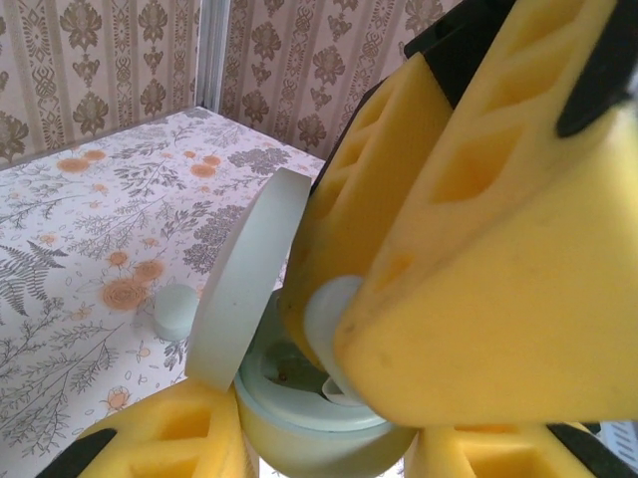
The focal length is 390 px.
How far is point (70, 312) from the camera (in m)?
0.373
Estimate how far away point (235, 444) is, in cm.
6.2
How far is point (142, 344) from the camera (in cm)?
36.7
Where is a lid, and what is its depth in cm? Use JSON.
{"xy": [253, 253], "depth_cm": 5.7}
